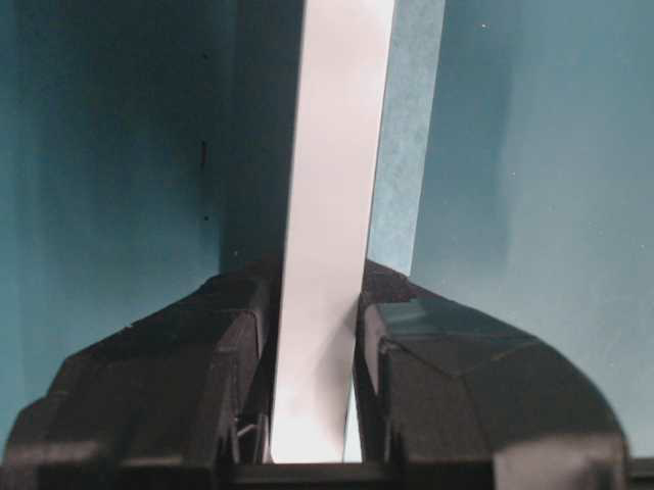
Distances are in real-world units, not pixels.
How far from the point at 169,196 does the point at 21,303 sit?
44 millimetres

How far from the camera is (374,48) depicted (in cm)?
10.5

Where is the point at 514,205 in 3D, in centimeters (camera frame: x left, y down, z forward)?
(-4.7, -0.8, 15.3)

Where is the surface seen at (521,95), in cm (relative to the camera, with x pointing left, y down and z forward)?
(-4.6, -3.2, 14.4)

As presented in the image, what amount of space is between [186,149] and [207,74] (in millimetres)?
17

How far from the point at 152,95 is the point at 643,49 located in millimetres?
107

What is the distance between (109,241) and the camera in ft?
0.48

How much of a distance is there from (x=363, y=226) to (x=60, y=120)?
0.07 meters

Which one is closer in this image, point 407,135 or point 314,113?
point 314,113

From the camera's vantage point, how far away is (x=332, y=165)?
11.0cm

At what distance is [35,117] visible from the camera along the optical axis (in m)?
0.14

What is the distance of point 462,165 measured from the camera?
148mm

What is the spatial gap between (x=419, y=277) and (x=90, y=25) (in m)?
0.09

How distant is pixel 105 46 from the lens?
0.437 feet

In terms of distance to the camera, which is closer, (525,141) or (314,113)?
(314,113)

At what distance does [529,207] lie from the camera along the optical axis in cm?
15.3

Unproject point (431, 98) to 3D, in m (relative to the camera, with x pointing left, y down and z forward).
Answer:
(-0.025, -0.031, 0.141)

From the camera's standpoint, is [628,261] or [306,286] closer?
[306,286]

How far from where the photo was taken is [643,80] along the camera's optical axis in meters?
0.14

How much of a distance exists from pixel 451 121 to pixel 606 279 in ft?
0.19

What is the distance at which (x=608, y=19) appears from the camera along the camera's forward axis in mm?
139
